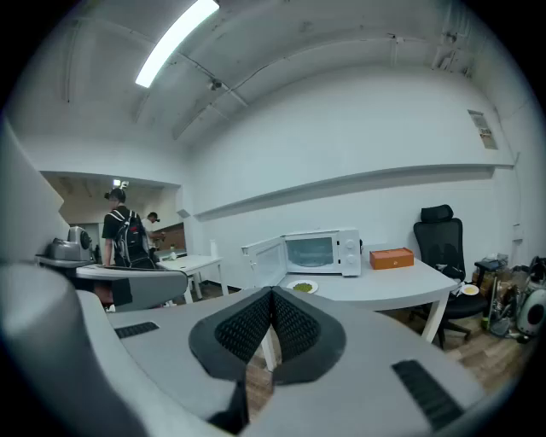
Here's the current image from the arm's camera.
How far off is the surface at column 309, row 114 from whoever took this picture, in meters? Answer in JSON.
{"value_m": 1.32}

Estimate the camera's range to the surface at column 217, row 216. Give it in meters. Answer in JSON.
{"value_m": 2.24}

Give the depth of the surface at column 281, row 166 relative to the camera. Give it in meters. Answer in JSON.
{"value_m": 1.50}

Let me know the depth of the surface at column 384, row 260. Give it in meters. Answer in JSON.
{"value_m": 0.58}

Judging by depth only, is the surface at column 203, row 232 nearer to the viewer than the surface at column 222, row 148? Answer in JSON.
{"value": false}

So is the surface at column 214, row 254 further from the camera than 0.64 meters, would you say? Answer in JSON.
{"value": true}

